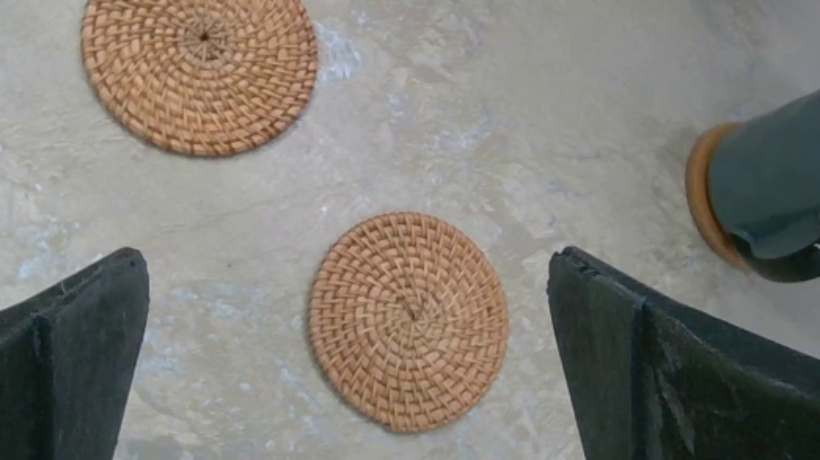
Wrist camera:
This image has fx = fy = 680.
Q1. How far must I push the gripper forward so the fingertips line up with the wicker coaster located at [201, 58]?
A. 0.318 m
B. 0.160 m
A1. B.

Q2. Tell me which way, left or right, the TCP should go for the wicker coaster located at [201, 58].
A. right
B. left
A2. B.

